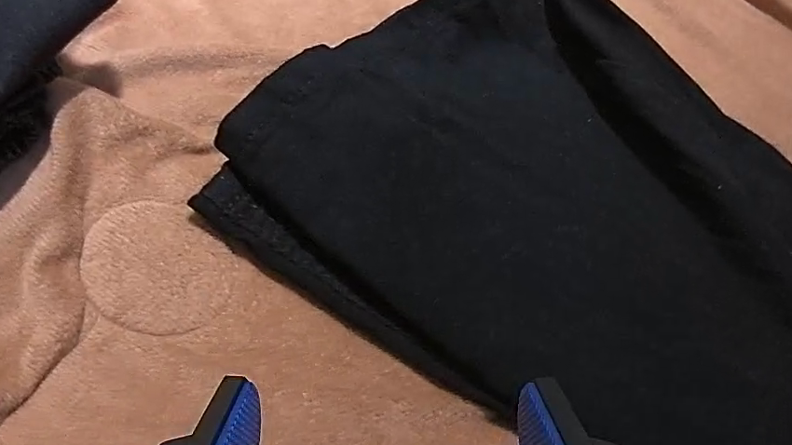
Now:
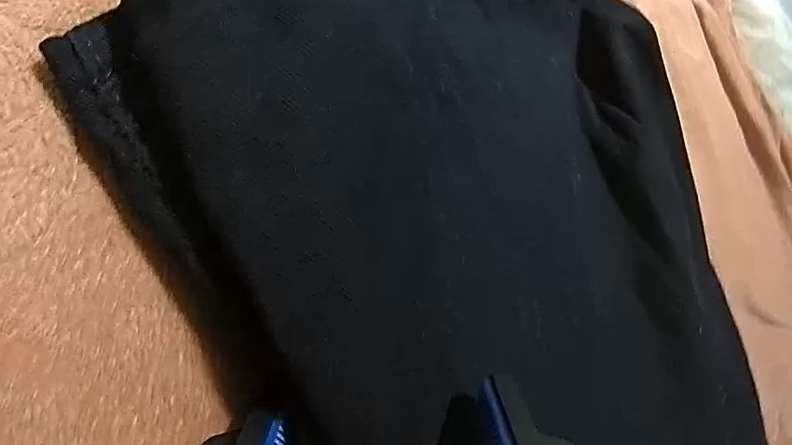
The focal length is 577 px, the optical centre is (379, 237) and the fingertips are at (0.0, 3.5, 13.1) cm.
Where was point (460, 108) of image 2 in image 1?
[462, 123]
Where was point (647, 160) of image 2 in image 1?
[626, 86]
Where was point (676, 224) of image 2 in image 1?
[678, 121]
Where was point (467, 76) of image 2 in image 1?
[460, 102]
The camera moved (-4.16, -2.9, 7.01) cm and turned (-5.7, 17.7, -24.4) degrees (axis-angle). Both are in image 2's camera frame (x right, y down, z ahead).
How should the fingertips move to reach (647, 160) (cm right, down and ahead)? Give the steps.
Match in image 1: (626, 86)
Lens distortion: large, but it has little effect on this depth
Corrected for the turn = (626, 86) rotated by (5.7, -17.7, 24.4) degrees = (490, 114)
Disparity in x = 490 - 647 = -157 px
Pixels from centre = 490 - 379 = 111 px
Depth = (focal length · move right - pixels from centre · move ahead) / disparity = (577 · (-4.16) - 111 · 7.01) / (-157) = (-2400.32 - 778.11) / (-157) = -3178.43 / (-157) = 20.2 cm
Right of the camera ≈ 10.2 cm
Down from the camera ≈ -2.9 cm
Offset = (right, down, depth) - fingertips = (10.2, -2.9, 20.2) - (0.0, 3.5, 13.1) = (10.2, -6.4, 7.1) cm
Would the fingertips close on that exact spot? no
